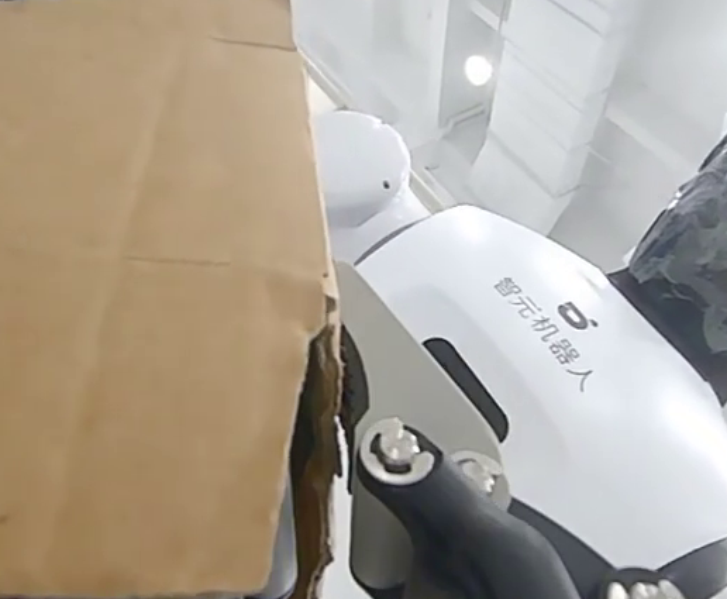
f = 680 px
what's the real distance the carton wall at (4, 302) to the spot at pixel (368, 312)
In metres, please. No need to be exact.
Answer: roughly 0.06 m
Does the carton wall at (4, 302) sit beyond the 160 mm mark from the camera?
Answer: nope
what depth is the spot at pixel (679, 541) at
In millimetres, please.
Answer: roughly 362 mm
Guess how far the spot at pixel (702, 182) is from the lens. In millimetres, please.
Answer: roughly 523 mm
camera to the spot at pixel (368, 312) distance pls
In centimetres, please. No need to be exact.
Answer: roughly 12 cm
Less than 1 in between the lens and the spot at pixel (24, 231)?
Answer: nope
